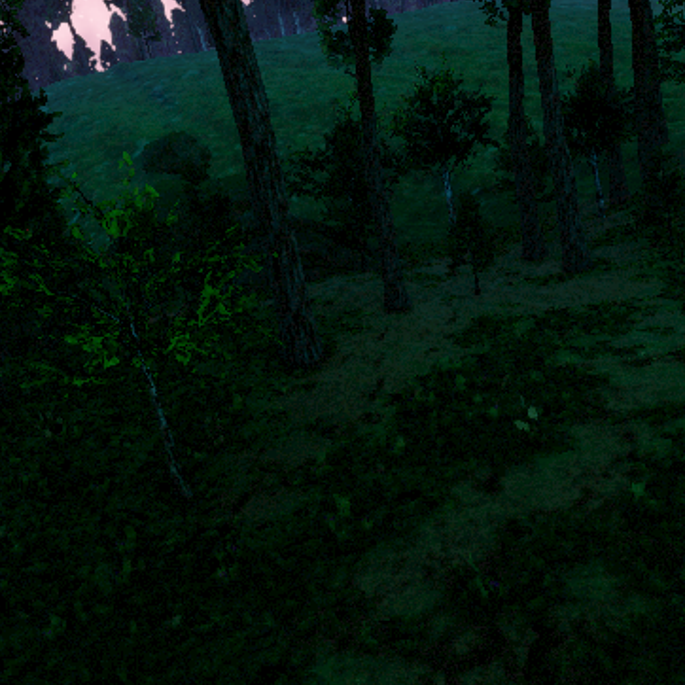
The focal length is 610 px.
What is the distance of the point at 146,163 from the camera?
5476cm

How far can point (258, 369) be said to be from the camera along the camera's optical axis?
16.3 meters

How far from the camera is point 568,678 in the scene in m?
5.31

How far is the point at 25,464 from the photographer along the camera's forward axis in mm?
12115

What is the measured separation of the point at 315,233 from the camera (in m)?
33.0

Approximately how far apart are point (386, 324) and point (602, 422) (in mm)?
9092

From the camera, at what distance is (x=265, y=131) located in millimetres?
15401

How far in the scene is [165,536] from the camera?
9.55 meters

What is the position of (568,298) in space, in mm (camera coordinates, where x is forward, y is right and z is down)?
(21462, 7634, -1420)

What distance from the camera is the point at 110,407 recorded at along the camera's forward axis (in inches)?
548

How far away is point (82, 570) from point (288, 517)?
3374 mm

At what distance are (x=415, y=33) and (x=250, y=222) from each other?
62.8 metres

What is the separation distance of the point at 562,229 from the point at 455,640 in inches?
818

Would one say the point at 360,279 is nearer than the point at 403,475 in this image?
No

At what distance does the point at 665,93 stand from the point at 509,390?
55509 millimetres

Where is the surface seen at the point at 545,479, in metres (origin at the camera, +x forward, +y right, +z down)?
(9.29, 3.07, 2.11)

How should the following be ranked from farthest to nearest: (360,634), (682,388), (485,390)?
(485,390), (682,388), (360,634)

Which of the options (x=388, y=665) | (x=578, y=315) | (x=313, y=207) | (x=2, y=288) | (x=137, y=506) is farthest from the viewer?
(x=313, y=207)

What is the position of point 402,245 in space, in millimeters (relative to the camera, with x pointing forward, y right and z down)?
(39394, 3652, -6000)

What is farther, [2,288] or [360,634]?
[2,288]

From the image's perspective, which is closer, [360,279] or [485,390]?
[485,390]

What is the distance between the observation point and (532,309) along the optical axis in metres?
20.5

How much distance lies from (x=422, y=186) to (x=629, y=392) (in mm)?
38175
